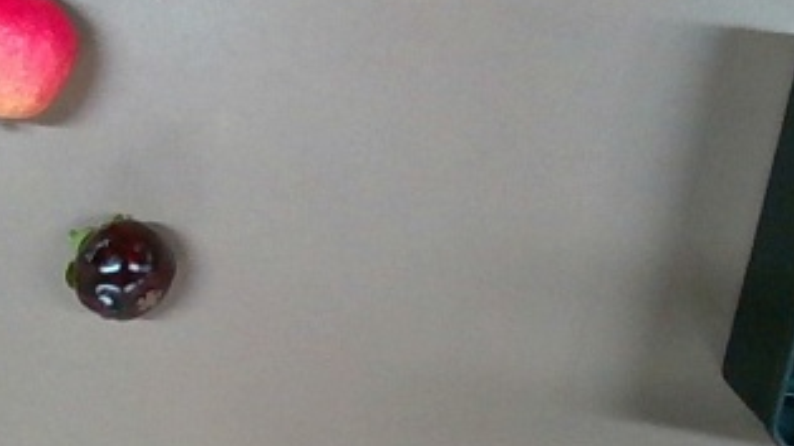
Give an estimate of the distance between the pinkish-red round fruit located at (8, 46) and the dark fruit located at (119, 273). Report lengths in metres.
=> Straight line: 0.142 m.
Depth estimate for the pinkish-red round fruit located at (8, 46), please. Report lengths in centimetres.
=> I'd estimate 53.7 cm.
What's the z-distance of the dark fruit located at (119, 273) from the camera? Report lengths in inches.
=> Depth: 22.5 in.
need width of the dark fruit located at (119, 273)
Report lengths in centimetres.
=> Approximately 6.2 cm.
